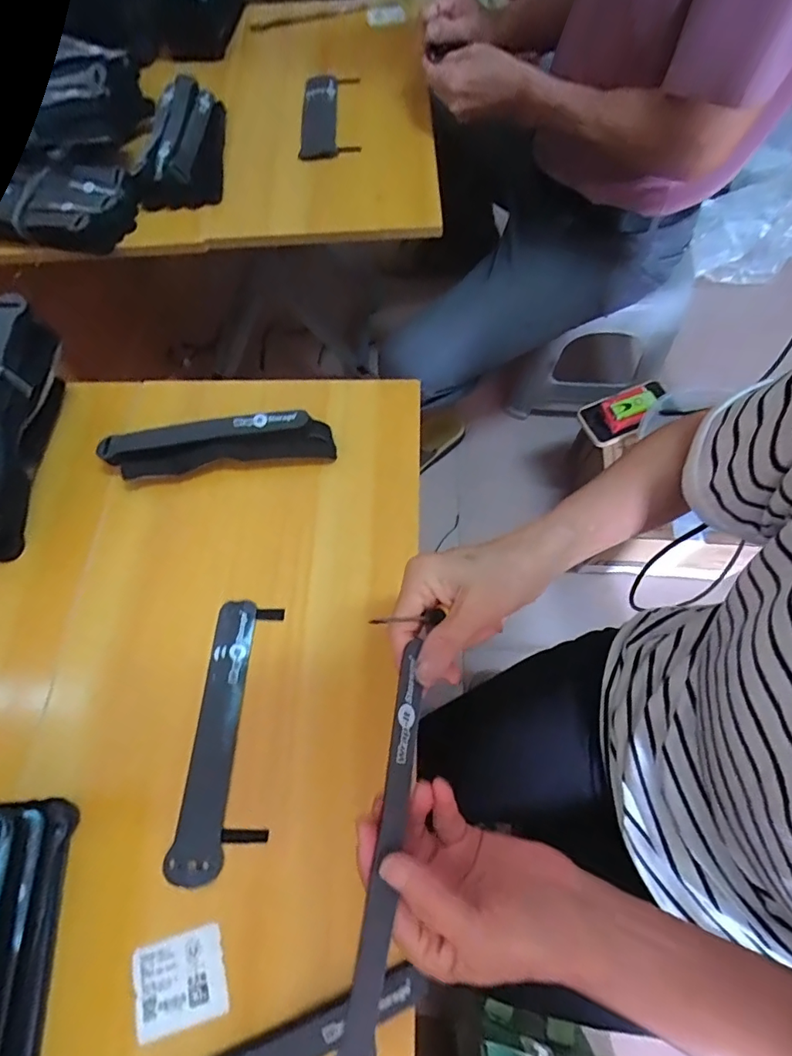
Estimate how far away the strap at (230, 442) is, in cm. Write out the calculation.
Edge pixels: (99, 458), (332, 433)
Actual size ≈ 21.8 cm
Apparent size = √((332 - 99)² + (458 - 433)²) = 234 px
Focal length ≈ 490 px
Depth = focal length × actual size / apparent size = 490 × 21.8 / 234 = 45.6 cm
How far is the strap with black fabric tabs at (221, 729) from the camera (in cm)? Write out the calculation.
Edge pixels: (254, 603), (192, 889)
Actual size ≈ 22.6 cm
Apparent size = √((254 - 192)² + (889 - 603)²) = 293 px
Depth = focal length × actual size / apparent size = 490 × 22.6 / 293 = 37.8 cm
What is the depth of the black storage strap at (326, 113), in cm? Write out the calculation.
Edge pixels: (329, 75), (329, 159)
Actual size ≈ 11.8 cm
Apparent size = 159 - 75 = 84 px
Depth = focal length × actual size / apparent size = 490 × 11.8 / 84 = 68.8 cm
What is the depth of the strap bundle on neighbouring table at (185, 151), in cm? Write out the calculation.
Edge pixels: (183, 74), (177, 209)
Actual size ≈ 17.6 cm
Apparent size = √((183 - 177)² + (209 - 74)²) = 135 px
Depth = focal length × actual size / apparent size = 490 × 17.6 / 135 = 63.9 cm
